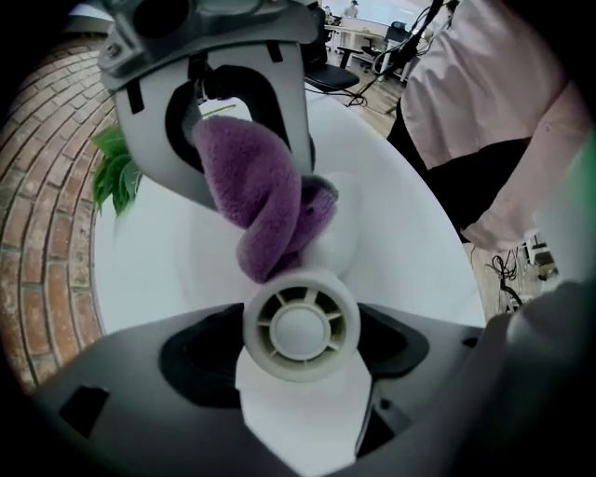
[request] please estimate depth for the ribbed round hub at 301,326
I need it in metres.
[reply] 0.075
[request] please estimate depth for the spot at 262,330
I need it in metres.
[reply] 0.080
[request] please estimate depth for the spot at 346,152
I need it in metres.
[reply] 0.139
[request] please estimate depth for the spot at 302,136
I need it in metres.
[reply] 0.074
